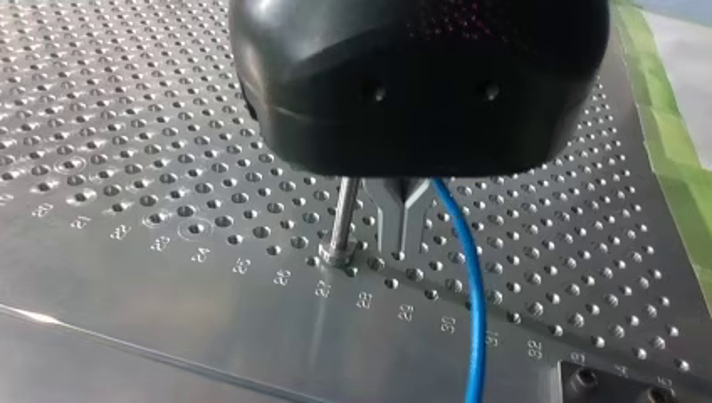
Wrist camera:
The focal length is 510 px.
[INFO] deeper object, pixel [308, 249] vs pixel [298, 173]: pixel [298, 173]
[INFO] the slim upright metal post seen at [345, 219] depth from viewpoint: 23.6 cm
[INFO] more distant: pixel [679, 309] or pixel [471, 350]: pixel [679, 309]
